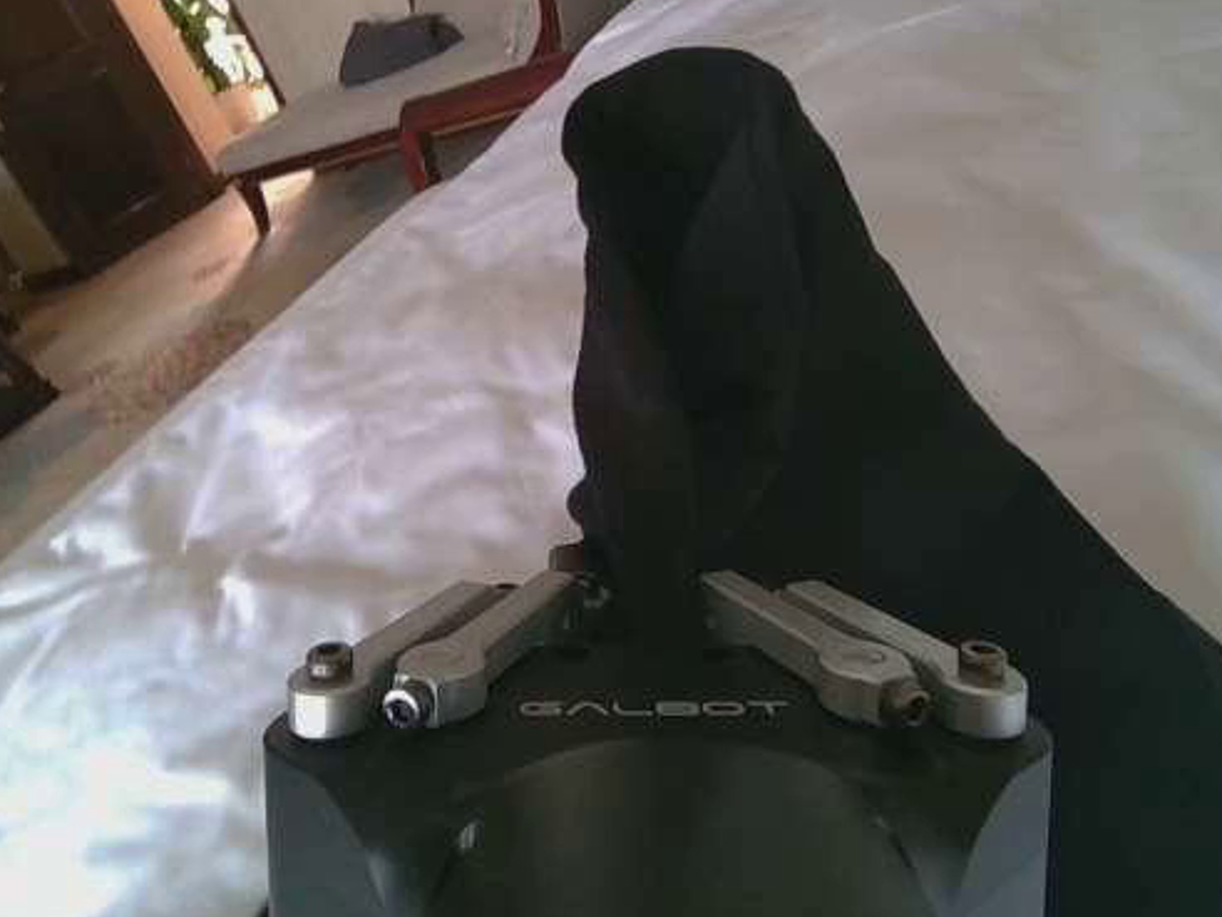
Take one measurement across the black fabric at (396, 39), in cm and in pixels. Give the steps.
Physical size ≈ 43.4 cm
Edge pixels: (343, 60), (448, 20)
Size in the image = √((448 - 343)² + (60 - 20)²) = 112 px
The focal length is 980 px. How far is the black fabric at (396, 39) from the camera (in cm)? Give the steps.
Distance = focal length × physical size / size in the image = 980 × 43.4 / 112 = 379.8 cm
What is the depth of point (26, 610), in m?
0.602
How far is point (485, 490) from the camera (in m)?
0.522
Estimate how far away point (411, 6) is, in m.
3.910
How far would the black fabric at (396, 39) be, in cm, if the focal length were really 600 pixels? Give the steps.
Distance = focal length × physical size / size in the image = 600 × 43.4 / 112 = 232.5 cm
